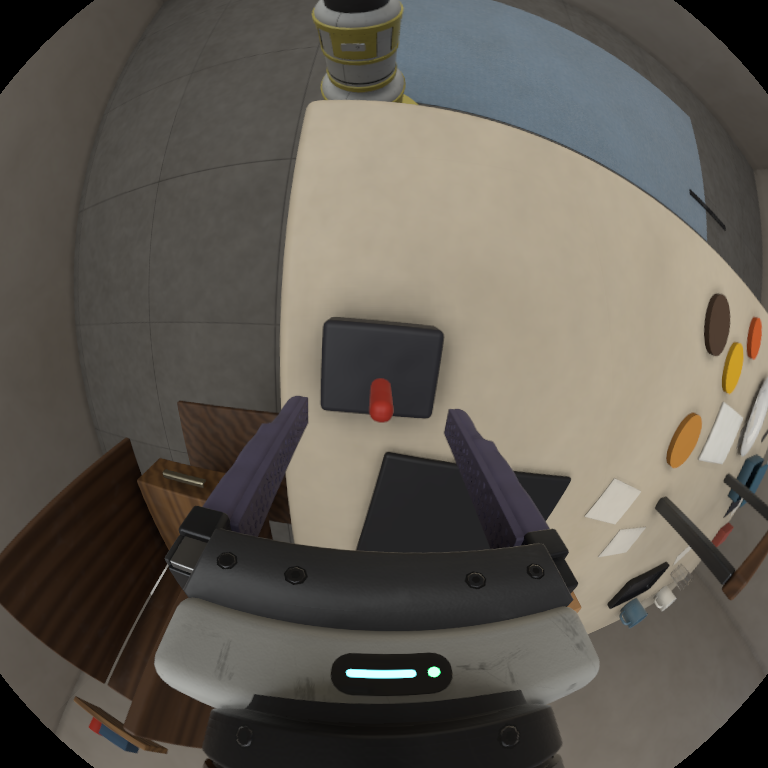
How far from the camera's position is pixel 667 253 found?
22.5 centimetres

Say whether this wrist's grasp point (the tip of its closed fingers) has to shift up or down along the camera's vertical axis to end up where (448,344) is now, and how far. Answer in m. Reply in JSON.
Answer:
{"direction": "up", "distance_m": 0.056}

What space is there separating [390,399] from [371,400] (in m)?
0.011

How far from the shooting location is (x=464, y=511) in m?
0.323

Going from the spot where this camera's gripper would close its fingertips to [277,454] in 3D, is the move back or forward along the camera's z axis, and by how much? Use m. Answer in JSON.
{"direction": "back", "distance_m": 0.060}

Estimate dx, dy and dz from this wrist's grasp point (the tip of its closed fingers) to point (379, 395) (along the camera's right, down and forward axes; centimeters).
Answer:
(0.1, -1.2, 0.4)

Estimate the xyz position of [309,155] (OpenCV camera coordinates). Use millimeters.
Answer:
(-69, -210, 203)

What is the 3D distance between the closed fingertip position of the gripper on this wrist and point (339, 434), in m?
0.138

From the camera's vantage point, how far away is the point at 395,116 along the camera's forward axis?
0.625ft

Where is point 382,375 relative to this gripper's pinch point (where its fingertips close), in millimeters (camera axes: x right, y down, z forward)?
(2, -26, 70)

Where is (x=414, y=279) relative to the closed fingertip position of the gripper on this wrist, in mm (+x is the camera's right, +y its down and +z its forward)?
(31, -112, 78)

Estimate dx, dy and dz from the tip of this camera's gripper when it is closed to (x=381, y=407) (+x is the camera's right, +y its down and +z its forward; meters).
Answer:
(0.002, -0.006, -0.006)

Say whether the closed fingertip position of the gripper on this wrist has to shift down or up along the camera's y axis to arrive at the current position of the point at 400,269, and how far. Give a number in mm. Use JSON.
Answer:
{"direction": "up", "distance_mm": 120}

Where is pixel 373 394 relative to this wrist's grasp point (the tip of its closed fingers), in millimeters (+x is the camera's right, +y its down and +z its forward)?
(-3, -12, 9)

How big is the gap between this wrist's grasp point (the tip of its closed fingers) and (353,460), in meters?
0.155

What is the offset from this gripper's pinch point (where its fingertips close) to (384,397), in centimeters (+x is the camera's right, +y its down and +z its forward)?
(0.4, -1.1, 0.1)

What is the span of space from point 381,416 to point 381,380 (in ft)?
0.135

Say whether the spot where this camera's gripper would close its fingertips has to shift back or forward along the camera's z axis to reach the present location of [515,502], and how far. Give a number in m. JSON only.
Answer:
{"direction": "back", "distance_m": 0.080}

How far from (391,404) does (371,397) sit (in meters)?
0.015

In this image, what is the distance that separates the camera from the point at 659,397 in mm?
293
